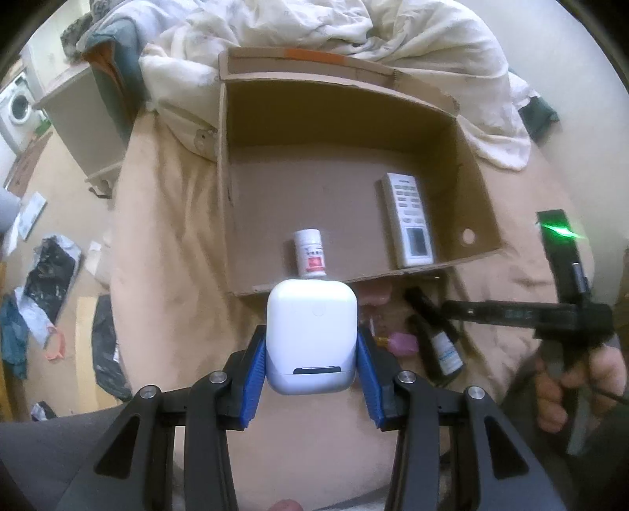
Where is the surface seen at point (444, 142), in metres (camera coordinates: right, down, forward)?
(0.182, -0.172, 0.266)

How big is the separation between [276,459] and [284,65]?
512 millimetres

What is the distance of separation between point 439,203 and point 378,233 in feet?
0.379

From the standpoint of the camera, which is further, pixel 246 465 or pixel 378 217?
pixel 378 217

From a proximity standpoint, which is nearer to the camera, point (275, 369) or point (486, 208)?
point (275, 369)

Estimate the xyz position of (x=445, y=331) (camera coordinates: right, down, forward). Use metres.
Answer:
(0.159, 0.077, 0.251)

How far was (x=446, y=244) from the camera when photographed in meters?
0.300

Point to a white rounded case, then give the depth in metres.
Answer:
(312, 337), 0.101 metres

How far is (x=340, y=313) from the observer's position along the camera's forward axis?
0.105 m

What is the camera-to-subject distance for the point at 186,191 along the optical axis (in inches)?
10.46

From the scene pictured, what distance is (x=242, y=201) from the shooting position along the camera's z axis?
25.2cm

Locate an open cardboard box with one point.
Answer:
[477,188]

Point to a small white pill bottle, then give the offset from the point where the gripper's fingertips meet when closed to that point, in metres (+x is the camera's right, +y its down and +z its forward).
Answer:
(310, 253), offset (-0.001, -0.048, 0.105)

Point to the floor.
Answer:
(69, 203)

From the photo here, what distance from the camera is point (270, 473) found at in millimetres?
172

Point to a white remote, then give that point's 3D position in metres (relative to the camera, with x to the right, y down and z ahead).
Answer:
(409, 221), at (0.119, -0.056, 0.277)

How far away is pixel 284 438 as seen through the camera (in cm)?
18.9

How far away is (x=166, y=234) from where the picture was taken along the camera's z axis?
24.2 centimetres

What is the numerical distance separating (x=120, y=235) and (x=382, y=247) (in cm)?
33.1

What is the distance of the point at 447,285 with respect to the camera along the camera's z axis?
0.922ft

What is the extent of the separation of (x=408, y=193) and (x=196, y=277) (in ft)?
0.886

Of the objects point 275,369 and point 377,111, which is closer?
point 275,369

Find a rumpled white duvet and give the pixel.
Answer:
[354,31]
